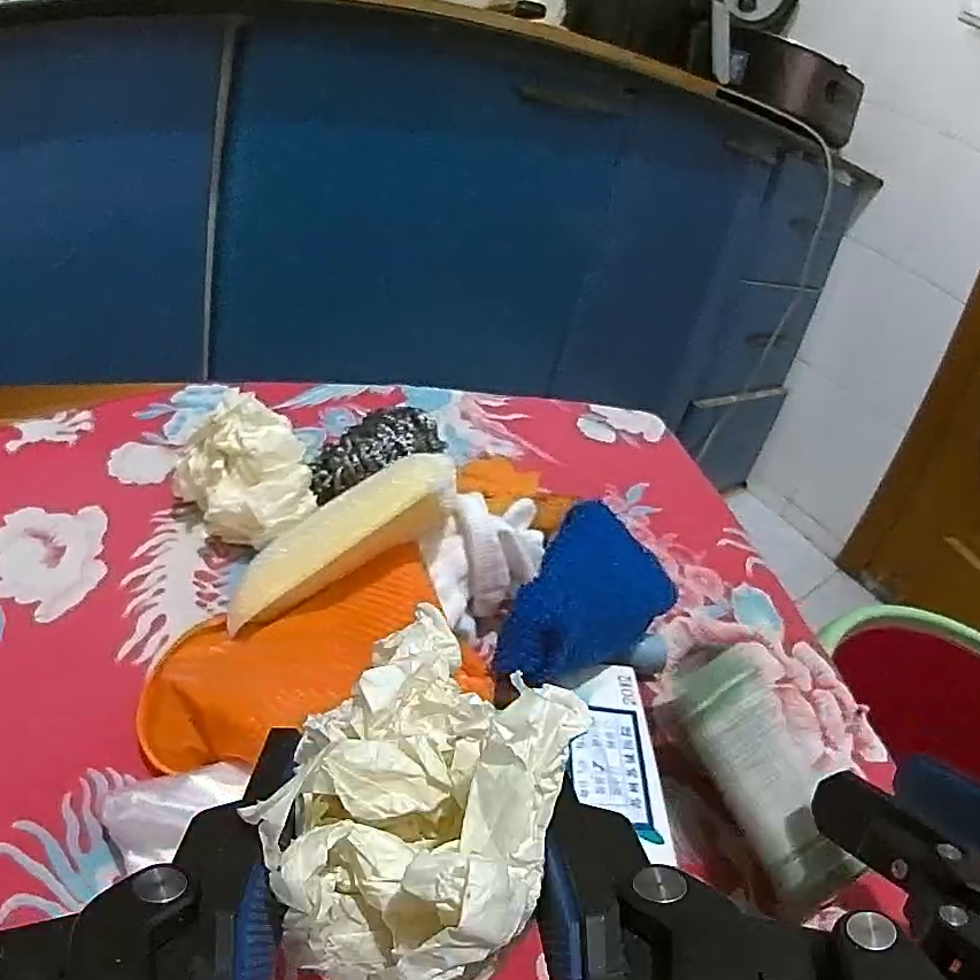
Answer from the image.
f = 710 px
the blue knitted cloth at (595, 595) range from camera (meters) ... 0.212
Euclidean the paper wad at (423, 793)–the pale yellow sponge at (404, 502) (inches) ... 5.4
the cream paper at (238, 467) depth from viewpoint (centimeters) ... 27.5
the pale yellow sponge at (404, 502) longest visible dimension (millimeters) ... 89
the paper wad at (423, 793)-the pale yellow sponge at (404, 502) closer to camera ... paper wad
